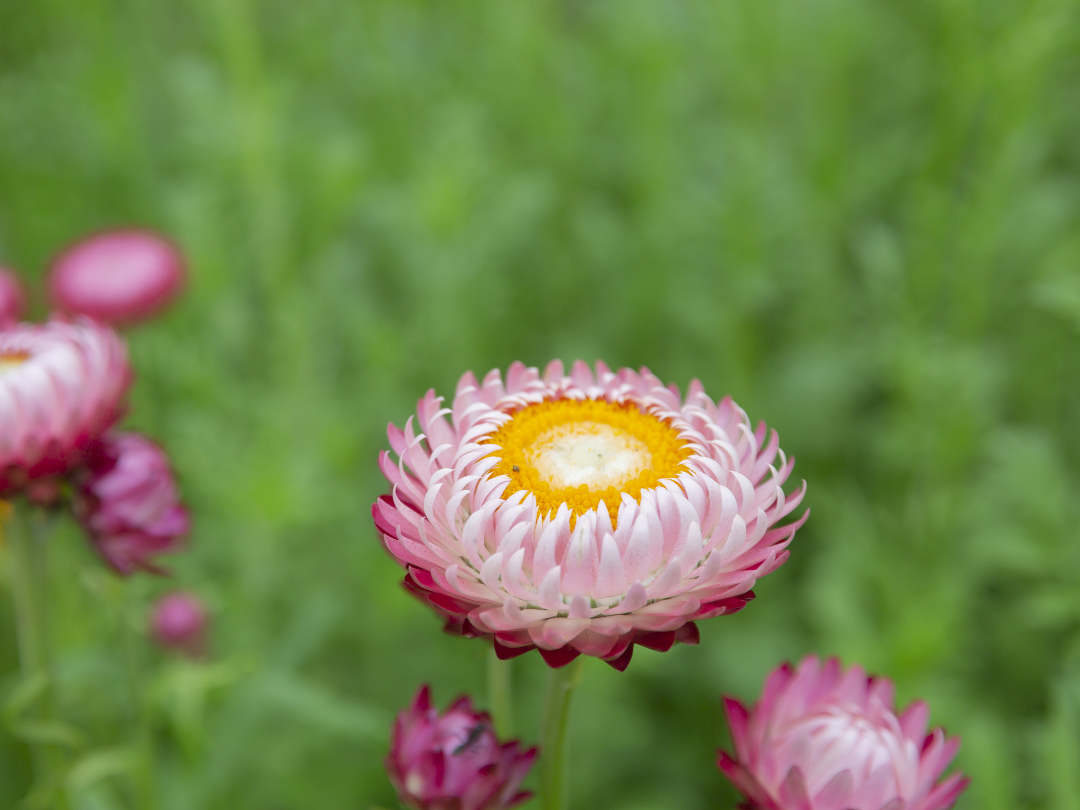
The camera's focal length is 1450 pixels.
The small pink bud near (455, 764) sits 7.6 in from the camera.
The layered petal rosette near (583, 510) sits 7.1 in from the camera.
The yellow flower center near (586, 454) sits 7.4 in from the camera.
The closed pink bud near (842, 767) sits 7.5 in from the camera.
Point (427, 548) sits 7.0 in from the camera.
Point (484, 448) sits 7.3 in from the camera.
